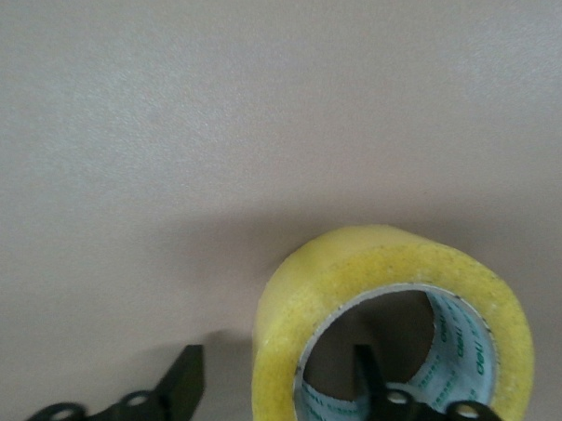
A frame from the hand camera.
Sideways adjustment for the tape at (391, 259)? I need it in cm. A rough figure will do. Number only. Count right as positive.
4
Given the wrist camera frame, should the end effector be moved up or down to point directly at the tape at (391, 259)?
up
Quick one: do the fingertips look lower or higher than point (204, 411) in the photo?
higher
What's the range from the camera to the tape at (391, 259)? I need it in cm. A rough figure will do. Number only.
12
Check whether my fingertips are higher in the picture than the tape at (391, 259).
no
